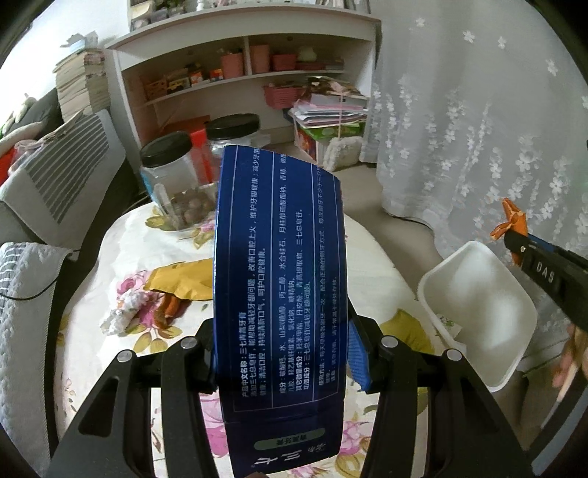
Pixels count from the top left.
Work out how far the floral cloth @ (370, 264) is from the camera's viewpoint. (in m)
Around 0.314 m.
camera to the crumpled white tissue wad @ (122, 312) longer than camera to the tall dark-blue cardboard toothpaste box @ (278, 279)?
Yep.
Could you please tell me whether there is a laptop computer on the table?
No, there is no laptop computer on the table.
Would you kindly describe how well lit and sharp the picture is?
The scene is brightly lit and mostly clear, with soft daylight coming through.
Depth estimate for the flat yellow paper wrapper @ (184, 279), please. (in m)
Around 0.282 m.
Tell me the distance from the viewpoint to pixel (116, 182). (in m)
Around 0.740 m.
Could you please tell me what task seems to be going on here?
Scattered litter seems to be getting cleared from a table, with a pale bin standing nearby.
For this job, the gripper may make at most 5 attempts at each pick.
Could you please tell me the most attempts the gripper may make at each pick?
The gripper may make at most 5 attempts at each pick.
